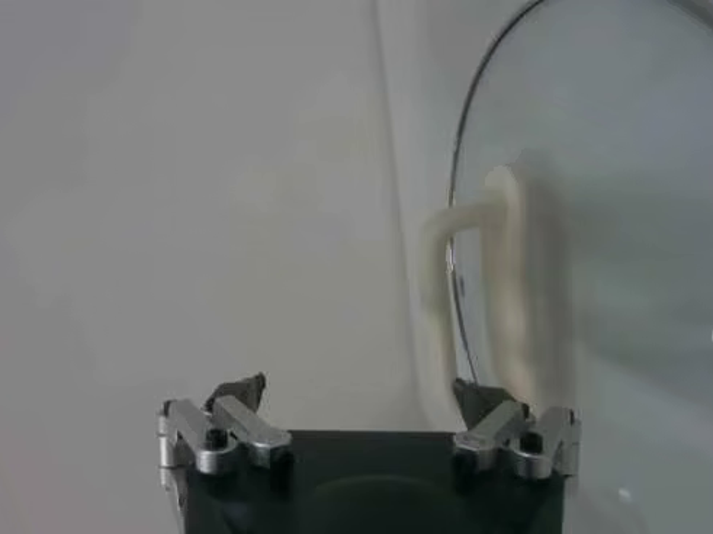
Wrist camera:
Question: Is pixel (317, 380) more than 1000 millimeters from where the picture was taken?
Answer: No.

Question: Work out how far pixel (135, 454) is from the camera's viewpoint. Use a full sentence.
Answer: The depth of pixel (135, 454) is 588 millimeters.

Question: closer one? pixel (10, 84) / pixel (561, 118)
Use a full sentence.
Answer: Of pixel (10, 84) and pixel (561, 118), the one in front from the camera's view is pixel (561, 118).

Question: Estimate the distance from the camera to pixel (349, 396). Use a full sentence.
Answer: The distance from the camera to pixel (349, 396) comes out to 604 millimeters.

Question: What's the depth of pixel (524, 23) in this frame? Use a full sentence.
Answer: In camera coordinates, pixel (524, 23) has a depth of 237 millimeters.

